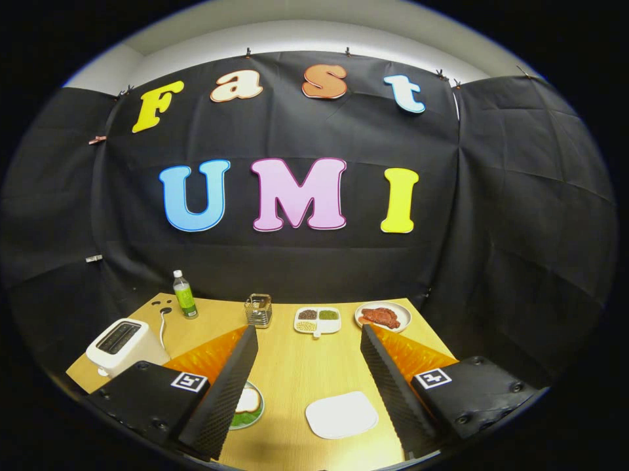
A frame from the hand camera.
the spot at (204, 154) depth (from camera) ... 72 centimeters
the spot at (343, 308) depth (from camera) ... 78 centimeters
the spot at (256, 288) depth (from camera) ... 86 centimeters
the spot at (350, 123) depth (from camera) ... 75 centimeters
